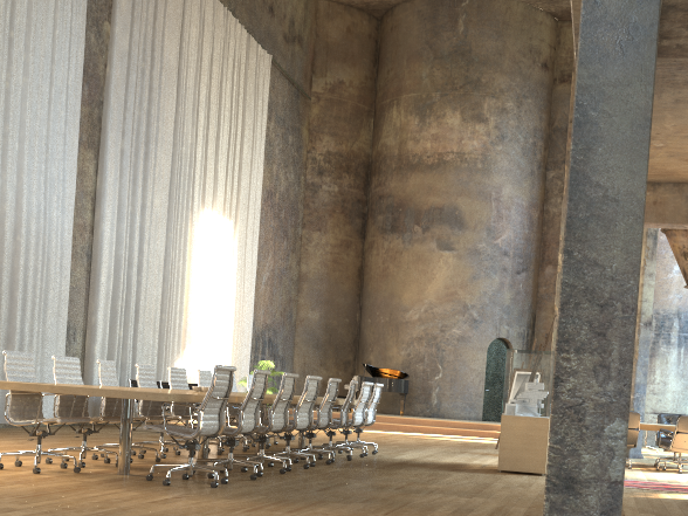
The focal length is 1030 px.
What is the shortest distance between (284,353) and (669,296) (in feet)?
33.4

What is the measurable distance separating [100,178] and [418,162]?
12348 mm

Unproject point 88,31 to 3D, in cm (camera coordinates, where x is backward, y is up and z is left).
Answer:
(-1737, 354, 405)

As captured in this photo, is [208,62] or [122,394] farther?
[208,62]

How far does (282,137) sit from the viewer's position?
27.1m

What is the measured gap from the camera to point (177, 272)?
20445 millimetres

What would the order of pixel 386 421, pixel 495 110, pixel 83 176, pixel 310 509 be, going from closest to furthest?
pixel 310 509 < pixel 83 176 < pixel 386 421 < pixel 495 110

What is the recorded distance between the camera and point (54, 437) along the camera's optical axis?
13.6m

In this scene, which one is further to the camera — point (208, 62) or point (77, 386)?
point (208, 62)

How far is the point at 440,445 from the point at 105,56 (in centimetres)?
885

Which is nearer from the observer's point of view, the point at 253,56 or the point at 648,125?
the point at 648,125

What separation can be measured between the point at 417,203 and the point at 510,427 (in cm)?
1599

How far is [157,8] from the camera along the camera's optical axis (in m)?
19.4

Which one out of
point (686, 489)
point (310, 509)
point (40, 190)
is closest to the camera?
point (310, 509)

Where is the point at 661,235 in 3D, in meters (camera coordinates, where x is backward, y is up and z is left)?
(-26.35, 0.57, -8.11)

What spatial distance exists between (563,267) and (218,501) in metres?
3.16

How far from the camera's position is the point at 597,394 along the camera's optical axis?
584cm

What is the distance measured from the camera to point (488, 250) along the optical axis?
27701 mm

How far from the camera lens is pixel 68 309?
16723 mm

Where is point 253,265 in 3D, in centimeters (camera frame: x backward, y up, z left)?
(-2461, -19, 213)

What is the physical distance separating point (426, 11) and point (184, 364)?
1307 cm

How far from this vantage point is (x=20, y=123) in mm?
15160

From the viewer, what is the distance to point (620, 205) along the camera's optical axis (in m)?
5.96
